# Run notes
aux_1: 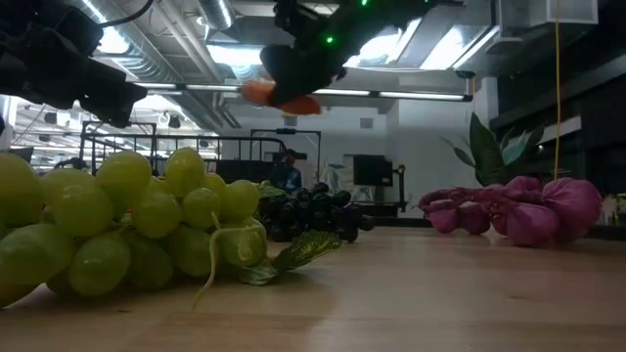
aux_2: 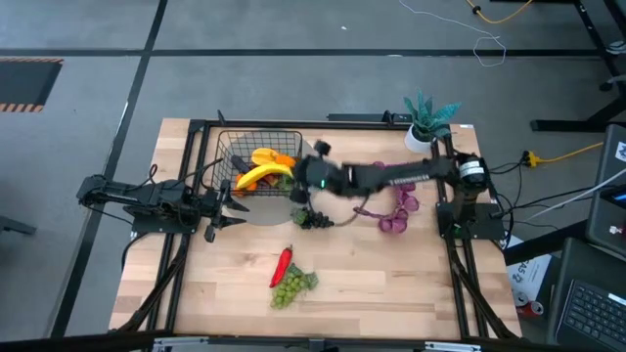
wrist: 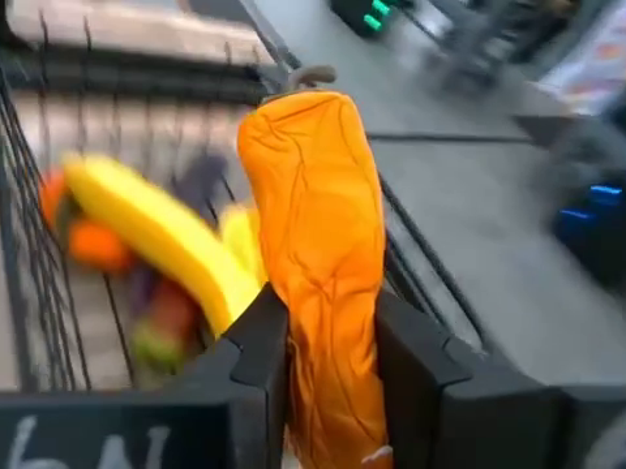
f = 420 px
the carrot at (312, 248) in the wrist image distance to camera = 0.09 meters
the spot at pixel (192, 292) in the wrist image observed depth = 0.26 meters
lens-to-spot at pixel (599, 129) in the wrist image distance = 2.39 meters
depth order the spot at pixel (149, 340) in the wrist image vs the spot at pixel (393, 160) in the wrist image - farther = the spot at pixel (393, 160) in the wrist image
